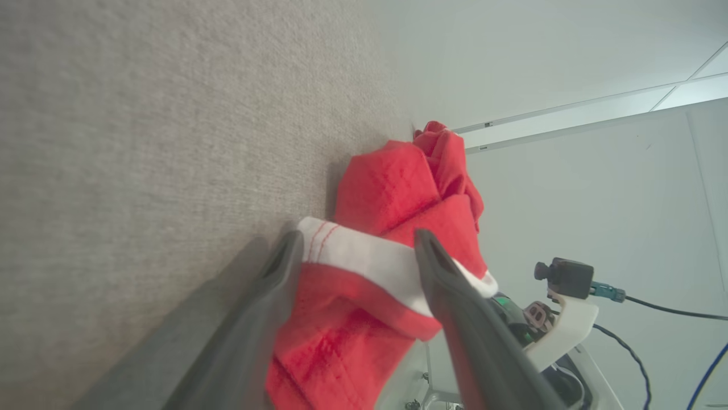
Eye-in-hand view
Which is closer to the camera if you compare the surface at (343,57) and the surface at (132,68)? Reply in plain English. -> Going with the surface at (132,68).
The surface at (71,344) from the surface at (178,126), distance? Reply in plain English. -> About 6.1 centimeters apart.
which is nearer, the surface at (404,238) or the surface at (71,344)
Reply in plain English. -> Going with the surface at (71,344).
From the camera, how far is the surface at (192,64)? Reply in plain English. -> The surface at (192,64) sits about 8.9 centimeters away.
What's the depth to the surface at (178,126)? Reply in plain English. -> That's 8.4 centimeters.
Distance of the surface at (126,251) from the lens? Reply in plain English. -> That's 7.1 centimeters.
